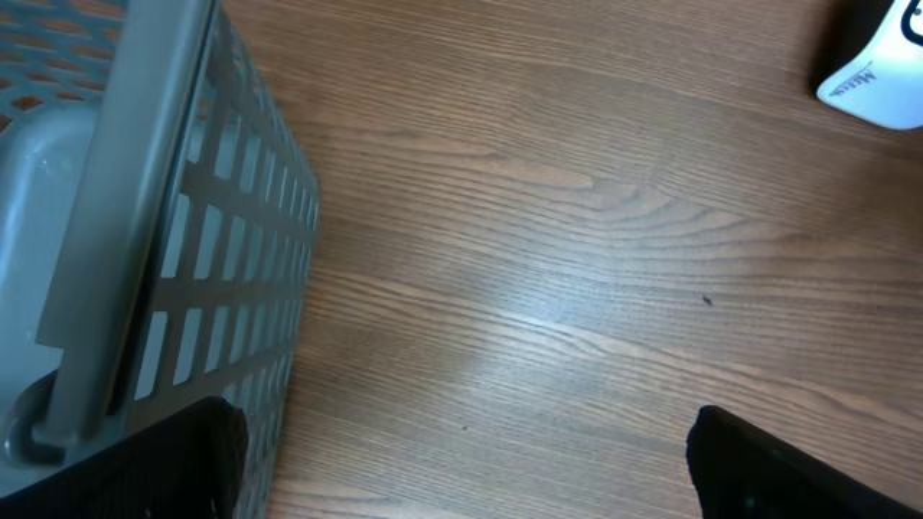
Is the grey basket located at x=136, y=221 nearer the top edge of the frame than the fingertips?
yes
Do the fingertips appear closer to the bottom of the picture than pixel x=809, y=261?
yes
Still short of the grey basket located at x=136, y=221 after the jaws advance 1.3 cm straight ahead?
yes
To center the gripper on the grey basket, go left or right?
left
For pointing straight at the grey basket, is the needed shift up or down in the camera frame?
up
